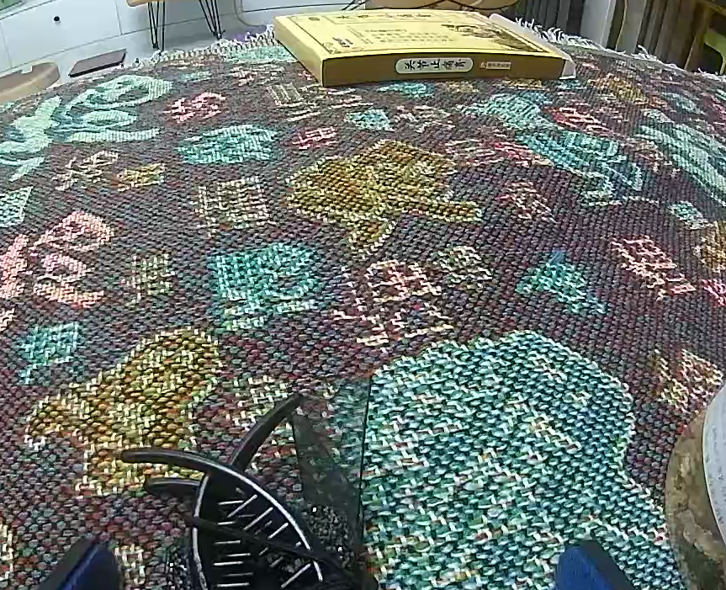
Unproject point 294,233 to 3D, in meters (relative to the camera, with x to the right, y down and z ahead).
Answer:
(-0.024, -0.022, 0.179)

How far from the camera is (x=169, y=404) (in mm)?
124

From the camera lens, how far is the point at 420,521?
10.4cm

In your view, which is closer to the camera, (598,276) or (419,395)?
(419,395)

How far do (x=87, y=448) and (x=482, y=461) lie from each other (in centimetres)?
9.8

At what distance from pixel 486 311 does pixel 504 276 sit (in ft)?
0.065

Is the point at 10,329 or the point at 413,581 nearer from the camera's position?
the point at 413,581

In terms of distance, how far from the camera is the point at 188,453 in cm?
10.8

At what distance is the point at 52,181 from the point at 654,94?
0.432 m

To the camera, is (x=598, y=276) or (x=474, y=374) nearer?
(x=474, y=374)

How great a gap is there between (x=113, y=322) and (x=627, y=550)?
0.155 meters

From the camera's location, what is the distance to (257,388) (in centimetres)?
12.9

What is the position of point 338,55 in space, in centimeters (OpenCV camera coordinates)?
(-1.2, -14.3, 28.5)

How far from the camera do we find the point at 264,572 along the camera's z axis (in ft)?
0.297

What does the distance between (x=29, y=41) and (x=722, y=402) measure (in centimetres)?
275.2

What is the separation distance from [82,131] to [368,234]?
0.631ft

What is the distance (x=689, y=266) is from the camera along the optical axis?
187mm

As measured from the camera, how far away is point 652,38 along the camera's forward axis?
170.7cm

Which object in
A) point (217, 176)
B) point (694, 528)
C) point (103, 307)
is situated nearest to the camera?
point (694, 528)

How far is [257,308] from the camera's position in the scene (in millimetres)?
150

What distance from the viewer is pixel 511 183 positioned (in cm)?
21.4

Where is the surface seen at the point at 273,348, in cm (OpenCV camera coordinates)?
(-2.4, 1.4, 14.0)

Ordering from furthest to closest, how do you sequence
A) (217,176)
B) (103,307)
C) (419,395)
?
1. (217,176)
2. (103,307)
3. (419,395)
